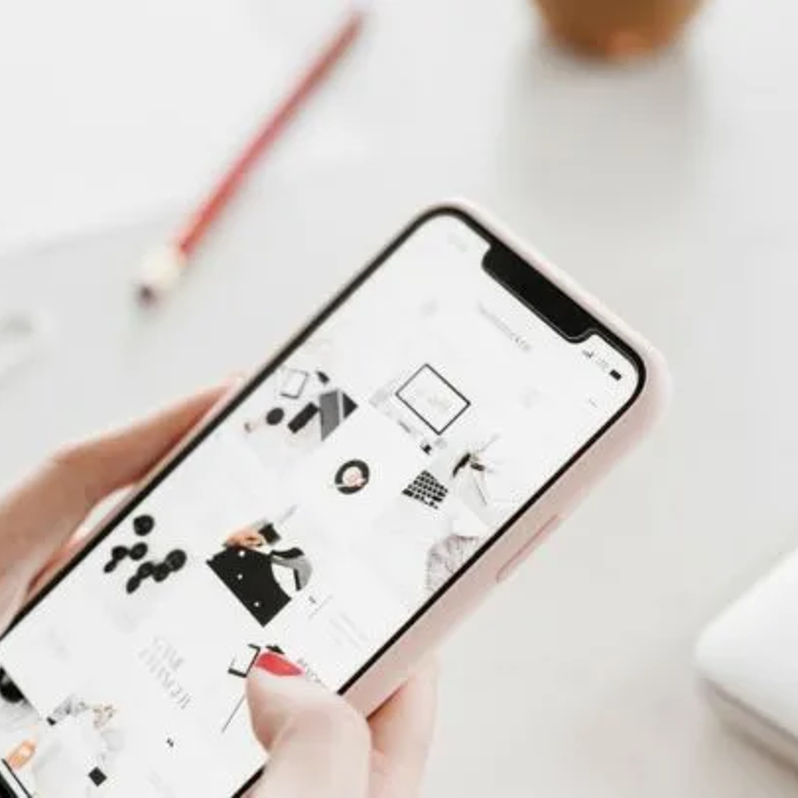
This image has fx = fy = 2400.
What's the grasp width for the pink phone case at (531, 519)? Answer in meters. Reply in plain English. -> Probably around 0.067 m.
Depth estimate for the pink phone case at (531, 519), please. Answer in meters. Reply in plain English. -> I'd say 0.503 m.
